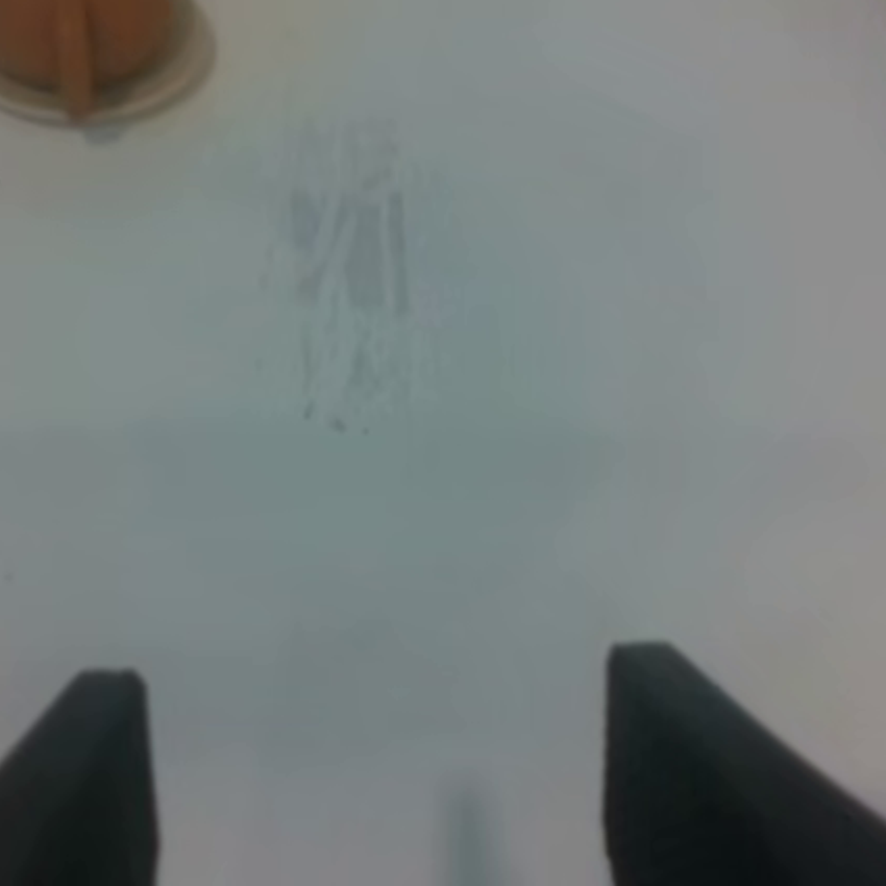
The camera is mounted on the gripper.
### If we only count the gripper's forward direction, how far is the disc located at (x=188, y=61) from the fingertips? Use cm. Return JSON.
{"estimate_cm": 44.5}

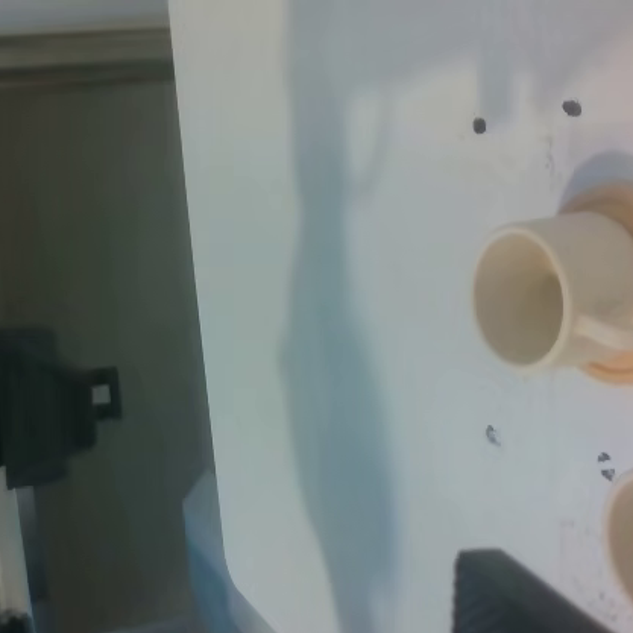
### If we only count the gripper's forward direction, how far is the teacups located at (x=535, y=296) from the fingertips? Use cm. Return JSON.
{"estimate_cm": 22.0}

